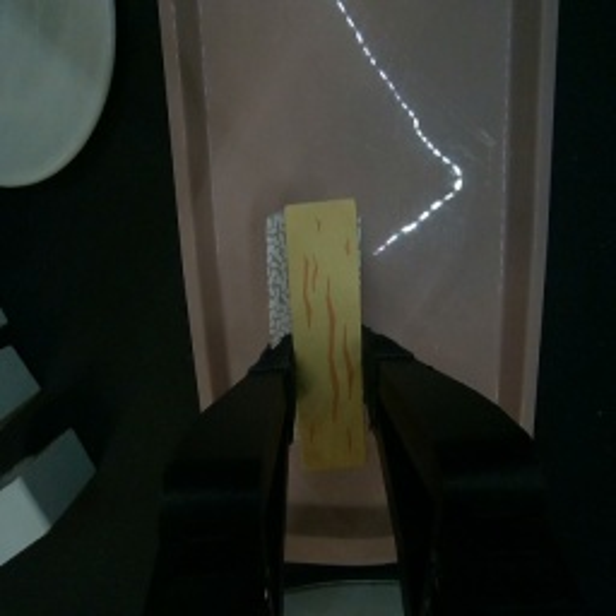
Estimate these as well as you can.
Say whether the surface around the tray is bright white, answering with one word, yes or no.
No
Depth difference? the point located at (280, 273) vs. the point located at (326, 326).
Approx. 34 mm.
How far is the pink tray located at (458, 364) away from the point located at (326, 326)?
Approx. 93 mm.
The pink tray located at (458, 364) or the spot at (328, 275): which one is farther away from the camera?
The pink tray located at (458, 364).
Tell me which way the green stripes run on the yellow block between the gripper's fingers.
The streaks on the yellow block are orange-red rather than green, and they run along its length.
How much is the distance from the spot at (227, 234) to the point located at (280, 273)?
Approx. 38 mm.
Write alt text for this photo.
A dark two-fingered gripper holds a yellow block with wavy streaks over a shallow pink tray on a black surface.
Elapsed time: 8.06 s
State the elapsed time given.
The elapsed time is 8.06 s.
